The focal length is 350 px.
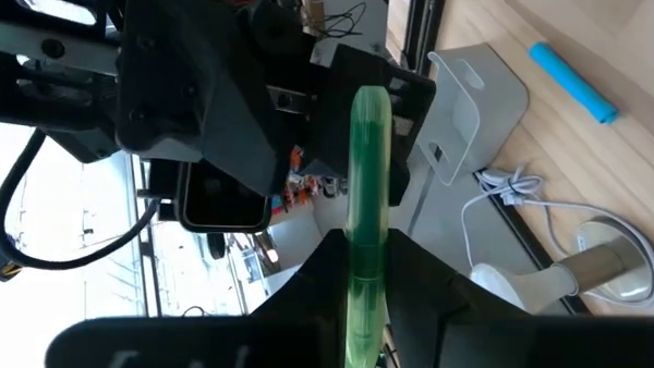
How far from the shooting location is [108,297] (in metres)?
2.935

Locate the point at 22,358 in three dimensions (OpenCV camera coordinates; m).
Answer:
(-1.991, 1.145, 2.326)

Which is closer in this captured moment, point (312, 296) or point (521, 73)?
point (312, 296)

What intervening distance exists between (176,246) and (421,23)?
11.954ft

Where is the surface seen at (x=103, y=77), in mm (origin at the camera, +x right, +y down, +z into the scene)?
(-90, -42, 143)

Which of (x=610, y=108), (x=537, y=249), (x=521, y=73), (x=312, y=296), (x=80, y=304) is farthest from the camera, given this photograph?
(x=80, y=304)

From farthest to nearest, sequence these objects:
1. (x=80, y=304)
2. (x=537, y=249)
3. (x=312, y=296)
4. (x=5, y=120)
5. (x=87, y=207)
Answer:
(x=87, y=207), (x=80, y=304), (x=537, y=249), (x=5, y=120), (x=312, y=296)

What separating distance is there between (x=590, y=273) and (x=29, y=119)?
47.7 centimetres

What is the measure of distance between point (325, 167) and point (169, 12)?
81 mm

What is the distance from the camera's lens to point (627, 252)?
368 mm

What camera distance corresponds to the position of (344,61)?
0.141m

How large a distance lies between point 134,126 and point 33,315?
3218 millimetres

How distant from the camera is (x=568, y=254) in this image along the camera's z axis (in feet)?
1.555

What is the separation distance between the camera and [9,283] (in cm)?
245.1

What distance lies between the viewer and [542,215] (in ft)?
1.634

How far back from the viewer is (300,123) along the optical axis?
167mm

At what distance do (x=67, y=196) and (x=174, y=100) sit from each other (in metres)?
3.636

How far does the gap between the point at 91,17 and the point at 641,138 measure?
0.436 m

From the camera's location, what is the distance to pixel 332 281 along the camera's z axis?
0.234 ft

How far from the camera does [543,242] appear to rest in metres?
0.518

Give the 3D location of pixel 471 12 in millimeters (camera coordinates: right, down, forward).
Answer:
(208, -247, 502)

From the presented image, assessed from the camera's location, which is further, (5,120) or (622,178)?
(622,178)

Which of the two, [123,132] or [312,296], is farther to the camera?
[123,132]
